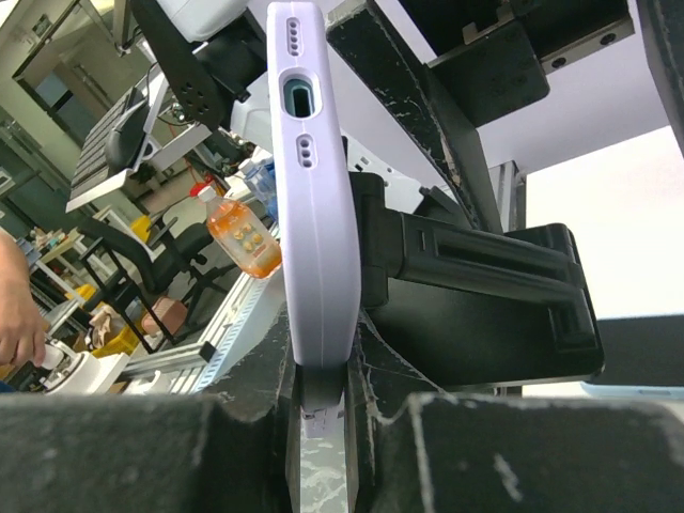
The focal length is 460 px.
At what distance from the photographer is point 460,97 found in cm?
21.7

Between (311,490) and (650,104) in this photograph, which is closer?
(311,490)

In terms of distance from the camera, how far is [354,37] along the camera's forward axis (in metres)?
0.173

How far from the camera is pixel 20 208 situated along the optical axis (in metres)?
4.718

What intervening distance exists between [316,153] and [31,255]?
3626 millimetres

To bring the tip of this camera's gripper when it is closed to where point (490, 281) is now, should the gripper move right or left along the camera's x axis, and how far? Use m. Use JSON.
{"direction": "right", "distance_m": 0.056}

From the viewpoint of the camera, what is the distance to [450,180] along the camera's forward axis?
19.1 centimetres

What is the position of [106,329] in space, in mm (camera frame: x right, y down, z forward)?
(-1540, 478, 2964)

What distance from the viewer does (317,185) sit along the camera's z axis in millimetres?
87

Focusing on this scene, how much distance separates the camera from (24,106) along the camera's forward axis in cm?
455.0

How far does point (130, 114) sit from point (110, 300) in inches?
91.82

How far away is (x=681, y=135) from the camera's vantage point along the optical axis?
15.6 cm

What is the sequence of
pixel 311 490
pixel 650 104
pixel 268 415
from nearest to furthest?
1. pixel 268 415
2. pixel 311 490
3. pixel 650 104

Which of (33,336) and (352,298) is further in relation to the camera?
(33,336)

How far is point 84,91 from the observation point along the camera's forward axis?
15.467ft

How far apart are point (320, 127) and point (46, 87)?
5.651 meters

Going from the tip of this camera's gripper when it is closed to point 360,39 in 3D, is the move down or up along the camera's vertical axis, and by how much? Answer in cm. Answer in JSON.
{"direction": "up", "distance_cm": 9.9}

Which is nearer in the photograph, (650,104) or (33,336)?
(650,104)

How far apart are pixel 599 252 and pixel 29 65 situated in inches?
219.21

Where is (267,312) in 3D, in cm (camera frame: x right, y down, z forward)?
(-12.8, 9.6, 79.2)

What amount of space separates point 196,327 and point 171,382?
7.175ft

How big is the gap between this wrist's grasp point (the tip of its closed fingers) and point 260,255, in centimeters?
74.2

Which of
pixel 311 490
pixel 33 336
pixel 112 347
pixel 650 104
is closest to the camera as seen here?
pixel 311 490

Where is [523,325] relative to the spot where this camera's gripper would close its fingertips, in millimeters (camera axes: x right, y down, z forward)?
(79, 11, 40)

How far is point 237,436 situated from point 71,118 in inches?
222.61

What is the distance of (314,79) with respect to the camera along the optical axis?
0.318ft

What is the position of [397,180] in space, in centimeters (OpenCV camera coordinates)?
(5.3, -7.3, 44.6)
